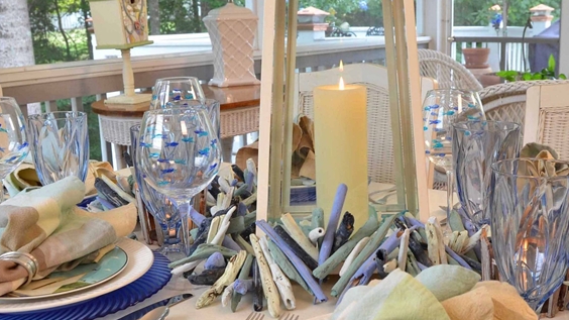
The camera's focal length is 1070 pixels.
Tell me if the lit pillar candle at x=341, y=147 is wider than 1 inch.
yep

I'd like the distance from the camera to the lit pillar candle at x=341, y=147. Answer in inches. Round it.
around 53 inches

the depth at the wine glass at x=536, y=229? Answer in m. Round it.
around 1.10 meters

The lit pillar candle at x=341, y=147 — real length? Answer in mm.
around 187 millimeters

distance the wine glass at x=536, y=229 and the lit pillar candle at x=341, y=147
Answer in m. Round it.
around 0.33 meters

